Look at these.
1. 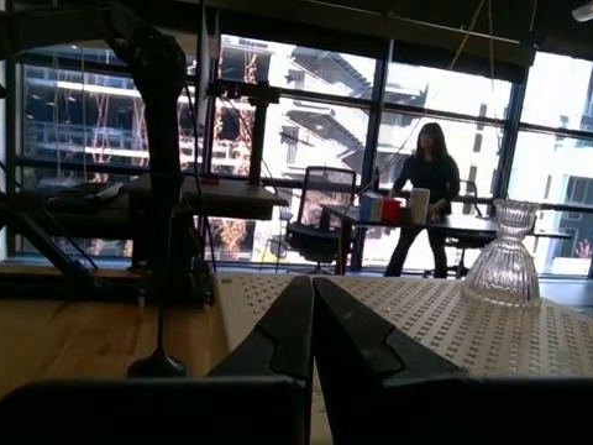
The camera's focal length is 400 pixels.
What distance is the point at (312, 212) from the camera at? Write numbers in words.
twelve feet
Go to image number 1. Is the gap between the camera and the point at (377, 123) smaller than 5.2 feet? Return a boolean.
false
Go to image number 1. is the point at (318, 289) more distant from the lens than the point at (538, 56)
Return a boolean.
false
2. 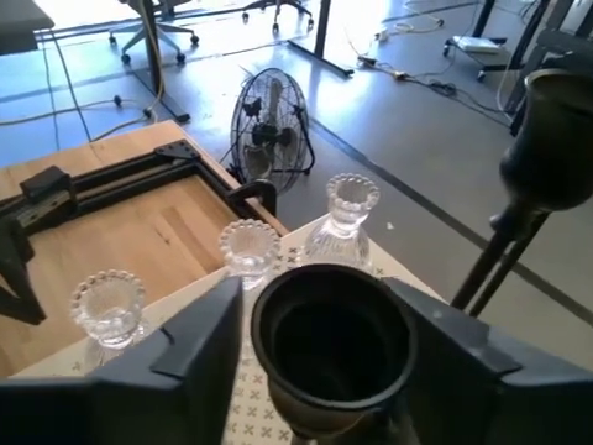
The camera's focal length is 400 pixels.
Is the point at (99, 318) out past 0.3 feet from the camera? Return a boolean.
true
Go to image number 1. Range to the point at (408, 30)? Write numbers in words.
twelve feet
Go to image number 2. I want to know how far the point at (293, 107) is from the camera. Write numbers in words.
six feet
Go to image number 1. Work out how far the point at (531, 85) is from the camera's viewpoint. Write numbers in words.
fourteen feet
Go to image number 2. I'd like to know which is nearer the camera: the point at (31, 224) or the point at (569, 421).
the point at (569, 421)
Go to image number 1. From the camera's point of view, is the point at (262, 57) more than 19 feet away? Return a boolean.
false
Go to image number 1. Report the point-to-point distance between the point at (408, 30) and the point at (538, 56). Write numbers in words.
five feet
